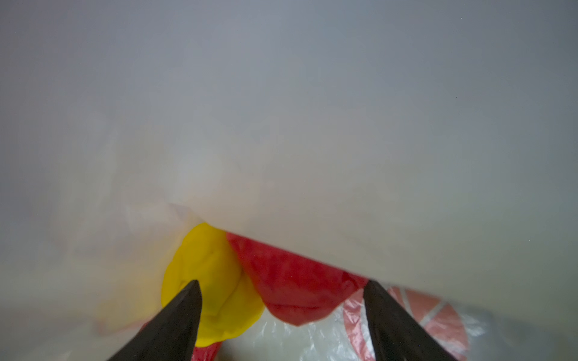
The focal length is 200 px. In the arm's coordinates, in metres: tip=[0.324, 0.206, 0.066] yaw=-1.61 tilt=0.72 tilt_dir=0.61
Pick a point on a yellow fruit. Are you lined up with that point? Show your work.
Yellow fruit: pixel (206, 265)
Where the gripper would land, going straight down: (316, 257)
Gap right in the image ≈ -0.045 m
Gap up in the image ≈ 0.005 m (measured in the arm's xy plane; from this camera angle, the point appears below the landing spot)
Image right, in the arm's axes = (cos(yaw), sin(yaw)) = (cos(-1.61), sin(-1.61)) = (-0.039, -0.999)
Image up, in the arm's axes = (-sin(yaw), cos(yaw)) = (0.999, -0.039)
Move = gap right × image right + gap up × image up = -0.045 × (-0.039, -0.999) + 0.005 × (0.999, -0.039) = (0.007, 0.045) m
New position = tip + move = (0.324, 0.206) + (0.007, 0.045) = (0.331, 0.251) m
Distance to move = √(0.007² + 0.045²) = 0.046 m
Lined up (within 0.02 m)? 0.046 ≥ 0.02, so no
